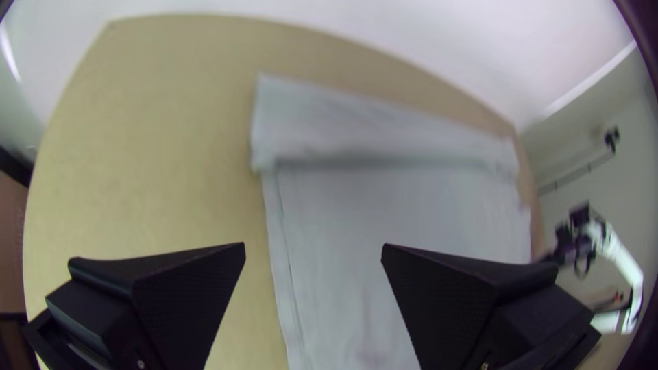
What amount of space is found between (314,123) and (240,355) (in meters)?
0.264

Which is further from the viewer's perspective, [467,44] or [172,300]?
[467,44]

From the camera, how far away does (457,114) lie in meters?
0.441

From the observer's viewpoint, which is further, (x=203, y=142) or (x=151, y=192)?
(x=203, y=142)

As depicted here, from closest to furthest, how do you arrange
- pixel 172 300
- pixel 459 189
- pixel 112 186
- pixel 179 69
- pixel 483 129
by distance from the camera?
pixel 172 300 → pixel 112 186 → pixel 179 69 → pixel 459 189 → pixel 483 129

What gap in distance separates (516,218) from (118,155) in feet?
2.481

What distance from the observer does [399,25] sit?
357 mm

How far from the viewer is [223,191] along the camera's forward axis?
0.215 meters

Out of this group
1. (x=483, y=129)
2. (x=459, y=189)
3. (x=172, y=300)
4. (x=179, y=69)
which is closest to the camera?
(x=172, y=300)

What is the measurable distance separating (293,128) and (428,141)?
0.231m

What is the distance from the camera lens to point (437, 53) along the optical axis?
41.8cm

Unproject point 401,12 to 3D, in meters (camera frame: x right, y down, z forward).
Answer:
(0.163, -0.326, 0.328)

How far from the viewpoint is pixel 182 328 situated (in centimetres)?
5.3

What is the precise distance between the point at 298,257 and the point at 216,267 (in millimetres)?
150

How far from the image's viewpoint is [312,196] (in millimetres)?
247

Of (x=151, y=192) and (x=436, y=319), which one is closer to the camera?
(x=436, y=319)

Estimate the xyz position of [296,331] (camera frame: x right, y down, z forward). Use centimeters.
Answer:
(-1.6, 13.5, 19.3)

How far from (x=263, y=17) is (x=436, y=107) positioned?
0.369m

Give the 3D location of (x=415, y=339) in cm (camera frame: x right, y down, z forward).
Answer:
(3.9, 5.9, 7.2)

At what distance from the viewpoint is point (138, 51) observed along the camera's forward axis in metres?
0.223

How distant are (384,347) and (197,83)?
37.8cm

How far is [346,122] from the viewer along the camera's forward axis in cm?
30.0

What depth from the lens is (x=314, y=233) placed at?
0.235 meters
